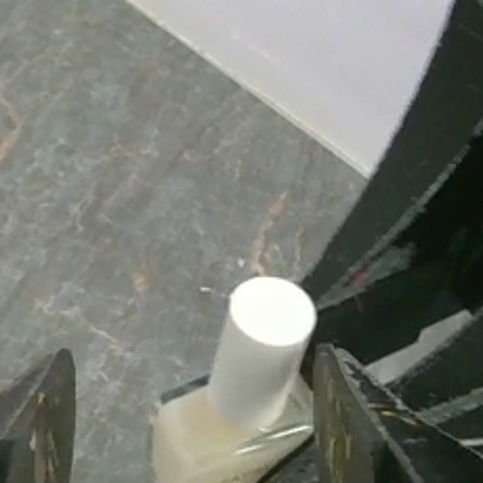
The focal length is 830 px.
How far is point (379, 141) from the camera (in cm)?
85.5
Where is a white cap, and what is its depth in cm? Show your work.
Location: (269, 318)
Edges: (218, 342), (300, 363)
Span in the image = sqrt((300 - 218)^2 + (363 - 342)^2) = 85 px
Actual span: about 1.5 cm
Depth = focal length * actual span / span in the image = 830 * 1.5 / 85 = 14.6 cm
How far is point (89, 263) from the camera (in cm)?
70.6
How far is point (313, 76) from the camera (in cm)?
87.3
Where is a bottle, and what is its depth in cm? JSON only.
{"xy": [223, 427], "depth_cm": 17.1}
